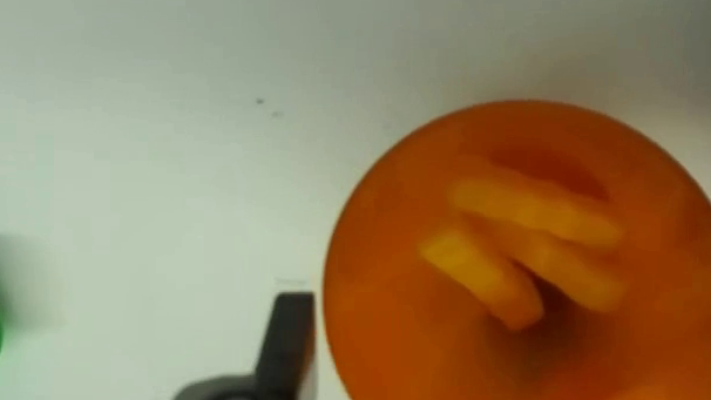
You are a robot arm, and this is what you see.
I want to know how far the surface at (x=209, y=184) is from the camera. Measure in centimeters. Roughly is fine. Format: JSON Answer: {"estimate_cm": 26}
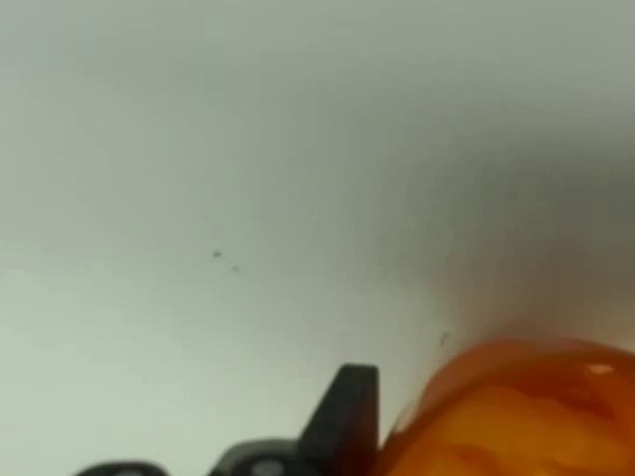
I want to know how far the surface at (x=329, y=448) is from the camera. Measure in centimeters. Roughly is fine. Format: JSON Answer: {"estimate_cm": 12}
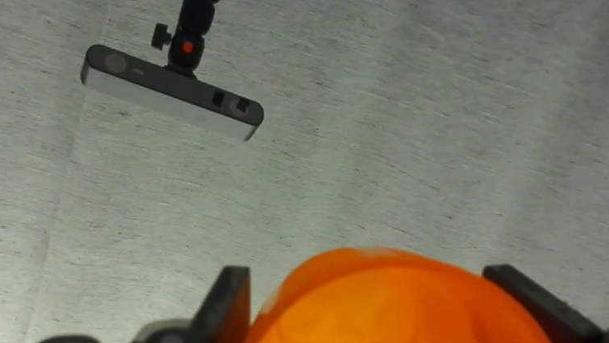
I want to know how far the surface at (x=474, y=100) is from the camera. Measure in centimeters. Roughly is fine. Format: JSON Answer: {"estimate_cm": 108}
